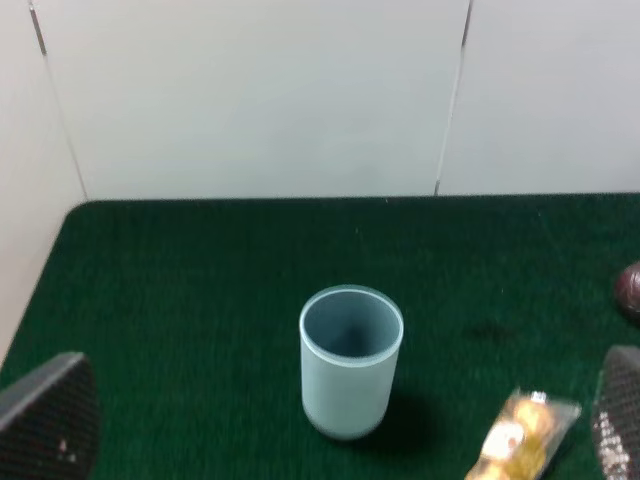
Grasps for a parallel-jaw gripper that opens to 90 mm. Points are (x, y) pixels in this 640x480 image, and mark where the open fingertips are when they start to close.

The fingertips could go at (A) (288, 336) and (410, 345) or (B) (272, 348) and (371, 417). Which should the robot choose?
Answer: A

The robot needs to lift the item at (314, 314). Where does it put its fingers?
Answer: [[286, 344], [411, 357]]

